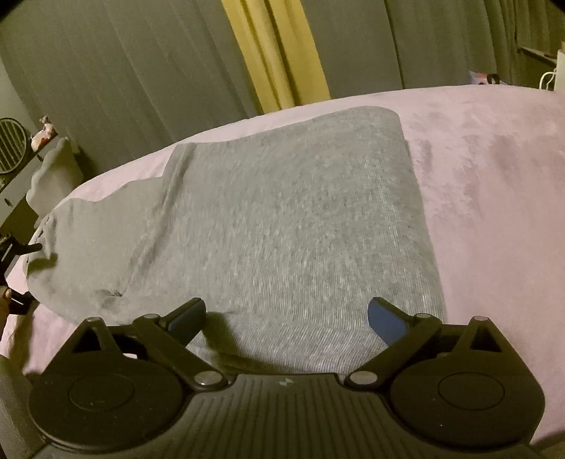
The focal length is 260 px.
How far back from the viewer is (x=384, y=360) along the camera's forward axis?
0.216 feet

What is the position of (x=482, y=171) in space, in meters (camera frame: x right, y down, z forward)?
(0.188, -0.074, 0.196)

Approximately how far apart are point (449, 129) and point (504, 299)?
0.212m

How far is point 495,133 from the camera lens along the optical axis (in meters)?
0.216

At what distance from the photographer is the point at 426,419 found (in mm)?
41

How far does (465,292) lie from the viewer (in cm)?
14.8

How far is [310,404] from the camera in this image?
0.050 m

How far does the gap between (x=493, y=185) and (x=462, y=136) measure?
8.4 centimetres

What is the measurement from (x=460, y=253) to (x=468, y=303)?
0.133ft

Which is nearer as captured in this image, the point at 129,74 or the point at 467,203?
the point at 467,203

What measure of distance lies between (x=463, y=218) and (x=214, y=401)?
0.212 meters

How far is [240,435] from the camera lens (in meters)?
0.041

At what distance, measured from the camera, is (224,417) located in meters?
0.045

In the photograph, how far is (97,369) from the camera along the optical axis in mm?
50

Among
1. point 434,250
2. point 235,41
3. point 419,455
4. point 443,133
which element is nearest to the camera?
point 419,455

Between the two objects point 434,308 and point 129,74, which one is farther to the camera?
point 129,74

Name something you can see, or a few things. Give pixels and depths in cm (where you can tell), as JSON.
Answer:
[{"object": "yellow strip", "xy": [279, 53]}, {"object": "pale cloth", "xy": [52, 173]}, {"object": "fan", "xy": [10, 144]}, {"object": "pink bedspread", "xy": [494, 184], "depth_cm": 18.3}]

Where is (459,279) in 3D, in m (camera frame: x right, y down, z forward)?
(0.119, 0.022, 0.155)
